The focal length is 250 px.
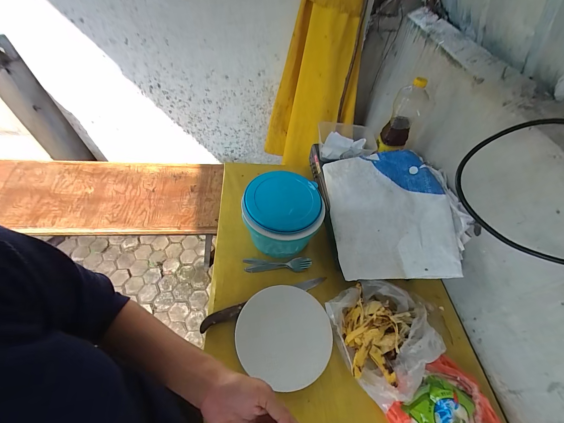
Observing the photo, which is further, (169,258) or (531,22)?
(169,258)

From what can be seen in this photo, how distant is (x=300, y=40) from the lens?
2.605 feet

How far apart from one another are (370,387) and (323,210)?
0.37m

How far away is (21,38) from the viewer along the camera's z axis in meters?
0.86

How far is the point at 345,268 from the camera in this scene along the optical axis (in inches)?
22.63

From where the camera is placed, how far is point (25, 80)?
3.163 ft

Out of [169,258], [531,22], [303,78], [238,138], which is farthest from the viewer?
[169,258]

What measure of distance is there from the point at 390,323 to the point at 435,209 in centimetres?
27.9

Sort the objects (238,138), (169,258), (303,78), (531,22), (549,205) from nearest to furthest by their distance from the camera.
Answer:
1. (549,205)
2. (531,22)
3. (303,78)
4. (238,138)
5. (169,258)

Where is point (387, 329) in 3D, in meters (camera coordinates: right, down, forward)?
(0.220, 0.247, 0.531)

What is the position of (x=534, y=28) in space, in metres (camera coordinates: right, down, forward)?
(0.521, -0.377, 0.524)

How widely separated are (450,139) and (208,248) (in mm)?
1258

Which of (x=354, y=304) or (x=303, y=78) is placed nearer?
(x=354, y=304)

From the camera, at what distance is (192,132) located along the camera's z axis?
118.4 cm

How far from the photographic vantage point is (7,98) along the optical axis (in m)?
0.91

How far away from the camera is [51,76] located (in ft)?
3.15

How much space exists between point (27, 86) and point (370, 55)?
132.6 cm

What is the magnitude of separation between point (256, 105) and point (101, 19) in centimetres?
56.9

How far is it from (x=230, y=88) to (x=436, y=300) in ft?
3.33

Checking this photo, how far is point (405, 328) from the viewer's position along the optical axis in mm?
522

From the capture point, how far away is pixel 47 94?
1.01m

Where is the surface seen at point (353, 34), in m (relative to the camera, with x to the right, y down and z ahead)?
(0.221, -0.549, 0.784)

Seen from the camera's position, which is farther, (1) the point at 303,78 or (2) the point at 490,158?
(1) the point at 303,78
